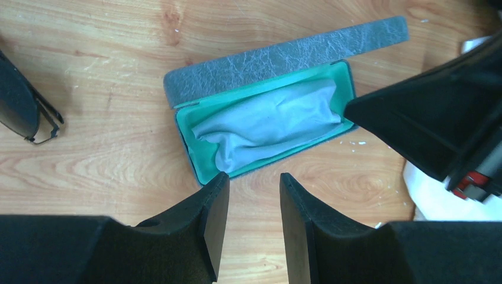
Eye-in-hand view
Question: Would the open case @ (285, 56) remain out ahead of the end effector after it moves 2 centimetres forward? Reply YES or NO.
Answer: YES

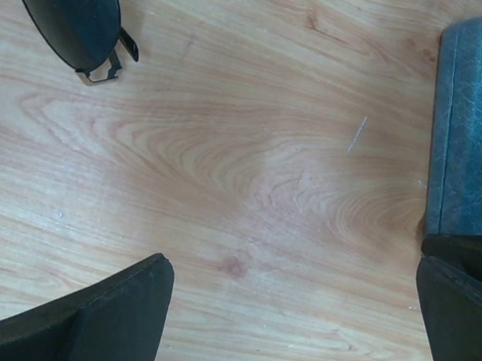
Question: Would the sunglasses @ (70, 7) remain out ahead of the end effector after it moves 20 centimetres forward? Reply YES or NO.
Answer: NO

